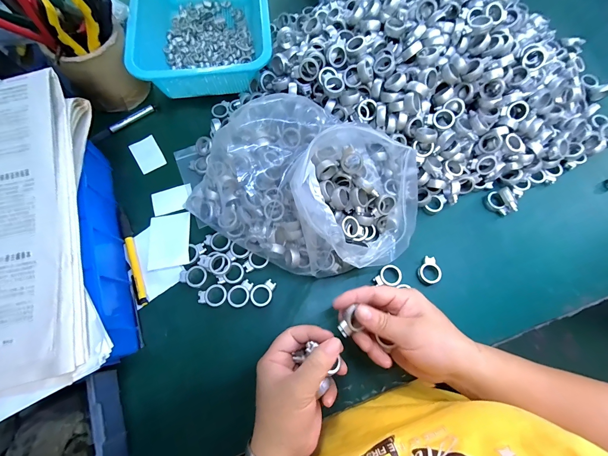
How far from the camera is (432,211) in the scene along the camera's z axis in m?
0.381

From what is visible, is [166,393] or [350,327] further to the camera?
[166,393]

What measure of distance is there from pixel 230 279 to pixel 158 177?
0.186m

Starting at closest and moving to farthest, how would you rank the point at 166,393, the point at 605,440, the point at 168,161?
the point at 605,440 < the point at 166,393 < the point at 168,161

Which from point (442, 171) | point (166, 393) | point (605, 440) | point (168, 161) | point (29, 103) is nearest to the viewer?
point (605, 440)

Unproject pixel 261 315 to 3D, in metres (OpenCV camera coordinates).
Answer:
(-0.050, 0.104, 0.344)

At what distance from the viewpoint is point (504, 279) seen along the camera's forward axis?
0.363 metres

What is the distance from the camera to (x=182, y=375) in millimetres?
327

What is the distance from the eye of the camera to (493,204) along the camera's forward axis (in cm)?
39.0

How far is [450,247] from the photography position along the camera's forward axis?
377 millimetres

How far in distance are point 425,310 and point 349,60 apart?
0.322 m

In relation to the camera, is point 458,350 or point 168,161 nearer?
point 458,350

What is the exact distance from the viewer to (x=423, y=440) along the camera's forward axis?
218mm

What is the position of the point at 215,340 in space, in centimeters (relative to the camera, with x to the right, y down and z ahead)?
(-10.4, 13.1, 33.7)

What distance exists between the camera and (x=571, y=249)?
14.64 inches

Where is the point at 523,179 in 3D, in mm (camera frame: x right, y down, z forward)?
(289, -64, 381)

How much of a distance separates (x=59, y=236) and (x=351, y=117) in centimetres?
34.3

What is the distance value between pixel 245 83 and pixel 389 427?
449 mm

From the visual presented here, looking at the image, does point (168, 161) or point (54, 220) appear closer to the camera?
point (54, 220)

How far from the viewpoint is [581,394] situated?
0.820 feet

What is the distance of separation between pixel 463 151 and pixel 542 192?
129mm

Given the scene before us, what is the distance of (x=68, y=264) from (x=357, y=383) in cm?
30.7

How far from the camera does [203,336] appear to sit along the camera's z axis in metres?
0.337
